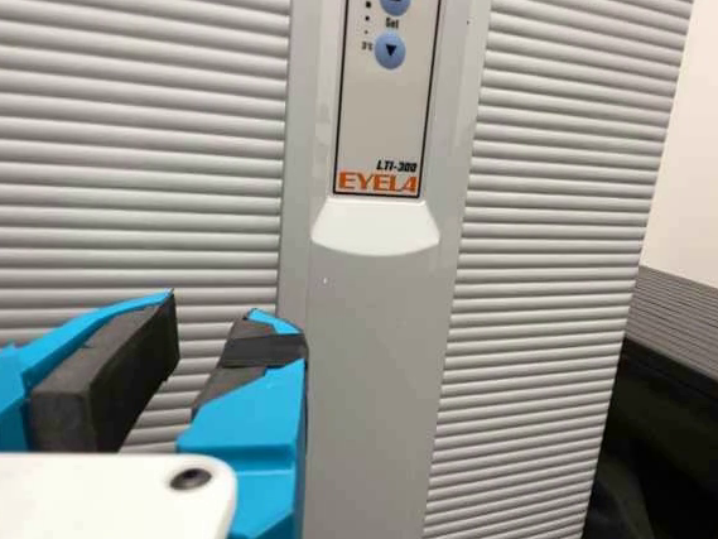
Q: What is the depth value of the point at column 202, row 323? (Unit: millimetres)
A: 224 millimetres
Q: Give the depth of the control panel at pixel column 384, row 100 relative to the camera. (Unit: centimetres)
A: 22.9 centimetres
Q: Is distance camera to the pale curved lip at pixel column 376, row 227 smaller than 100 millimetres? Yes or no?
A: no
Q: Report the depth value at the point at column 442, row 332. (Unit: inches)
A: 10.4 inches
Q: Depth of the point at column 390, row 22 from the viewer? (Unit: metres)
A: 0.223 metres
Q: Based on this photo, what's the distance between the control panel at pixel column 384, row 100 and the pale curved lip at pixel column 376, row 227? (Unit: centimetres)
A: 5.2 centimetres
